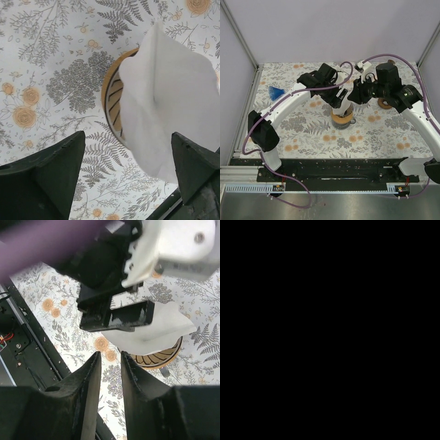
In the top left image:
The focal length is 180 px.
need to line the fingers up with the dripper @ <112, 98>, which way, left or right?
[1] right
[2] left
2
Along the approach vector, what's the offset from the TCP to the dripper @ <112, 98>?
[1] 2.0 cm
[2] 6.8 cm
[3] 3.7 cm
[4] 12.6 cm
3
